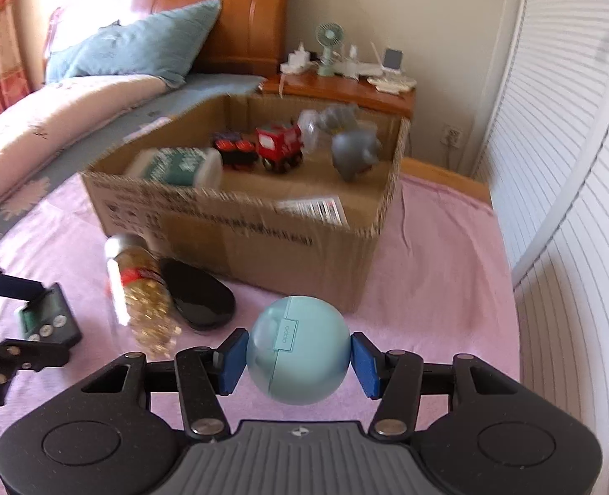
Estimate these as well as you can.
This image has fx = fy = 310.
camera depth of the cardboard box @ (268, 237) (m) = 0.187
camera-nearest of the wooden nightstand @ (344, 88) and the grey toy @ (353, 153) = grey toy
greater camera distance (the blue pillow @ (130, 47), the round light-blue case @ (297, 350)) = blue pillow
farther from lens, the green-labelled bottle @ (177, 167) or the black oval case @ (199, 298) = green-labelled bottle
the red toy train @ (279, 144) depth from viewpoint (m) = 0.300
distance from the blue pillow @ (130, 47) to the spot at pixel (186, 383) (m) = 1.227
3D dist the green-labelled bottle @ (177, 167) to the round light-blue case @ (297, 350) (m) = 0.203
